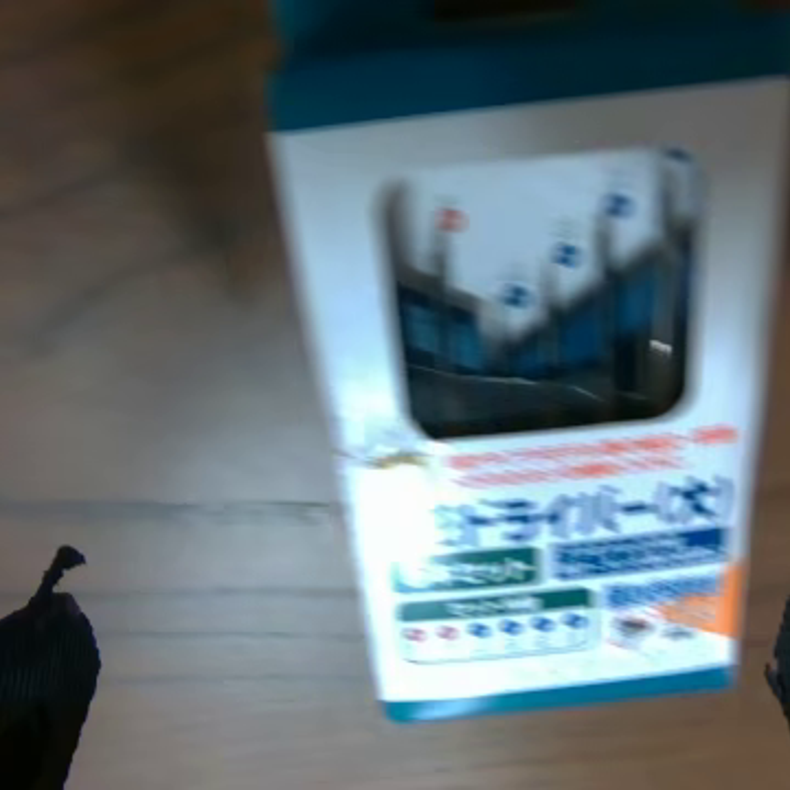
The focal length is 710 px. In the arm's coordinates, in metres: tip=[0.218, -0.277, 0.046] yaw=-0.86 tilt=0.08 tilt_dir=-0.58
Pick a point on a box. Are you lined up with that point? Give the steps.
Box: pixel (549, 512)
Where the gripper would land: (412, 507)
Gap right in the picture ~ 0.024 m
Gap up in the picture ~ -0.001 m
Picture right, in the arm's axes = (cos(yaw), sin(yaw)) = (cos(-0.86), sin(-0.86)) = (0.652, -0.758)
Picture up, in the arm's axes = (-sin(yaw), cos(yaw)) = (0.758, 0.652)
Move = gap right * picture right + gap up * picture up = 0.024 * (0.652, -0.758) + (-0.001) * (0.758, 0.652) = (0.015, -0.019) m
Goal = tip + move = (0.218, -0.277) + (0.015, -0.019) = (0.233, -0.296) m
Distance to move = sqrt(0.015**2 + (-0.019)**2) = 0.024 m
Lined up (within 0.02 m)? 0.024 >= 0.02, so no
